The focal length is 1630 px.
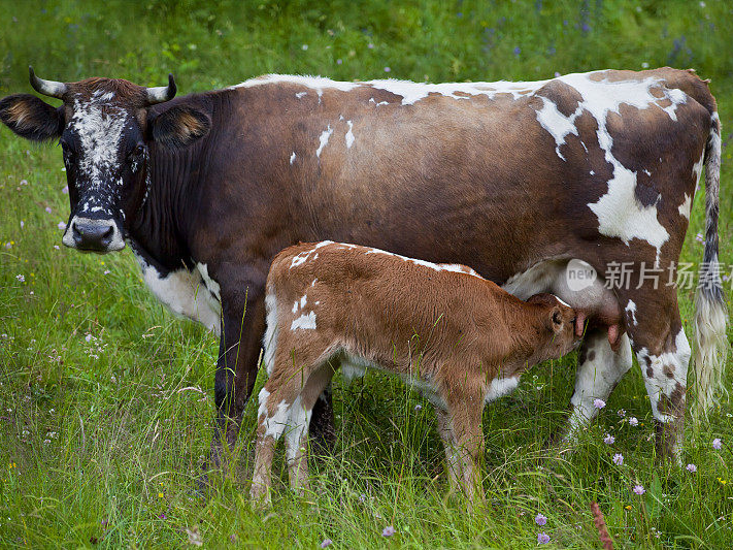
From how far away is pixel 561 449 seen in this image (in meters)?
9.07

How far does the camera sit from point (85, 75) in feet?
63.2

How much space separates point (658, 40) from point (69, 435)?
1325 cm

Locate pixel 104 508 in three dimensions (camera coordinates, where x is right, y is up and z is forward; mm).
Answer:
(-1251, -1113, 7786)

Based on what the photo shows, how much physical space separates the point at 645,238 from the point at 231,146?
2.51 m

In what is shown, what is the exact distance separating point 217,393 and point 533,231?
2.09 meters

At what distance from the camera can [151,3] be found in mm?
21889

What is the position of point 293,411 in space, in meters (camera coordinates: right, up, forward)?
(-0.41, -0.76, 9.13)

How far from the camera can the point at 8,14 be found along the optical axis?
20.9 m

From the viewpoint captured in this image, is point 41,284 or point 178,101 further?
point 41,284

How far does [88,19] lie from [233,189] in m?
12.3

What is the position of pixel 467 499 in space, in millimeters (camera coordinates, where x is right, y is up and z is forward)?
(496, -1104, 7988)

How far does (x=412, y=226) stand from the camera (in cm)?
951

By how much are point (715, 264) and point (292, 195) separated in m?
2.78

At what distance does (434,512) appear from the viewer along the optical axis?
26.5 feet

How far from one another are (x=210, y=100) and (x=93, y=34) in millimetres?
10908

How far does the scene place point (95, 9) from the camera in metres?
21.6

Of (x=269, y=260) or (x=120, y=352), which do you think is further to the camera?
(x=120, y=352)

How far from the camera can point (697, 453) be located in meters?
8.69

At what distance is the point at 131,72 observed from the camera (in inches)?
763

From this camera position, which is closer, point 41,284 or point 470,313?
point 470,313
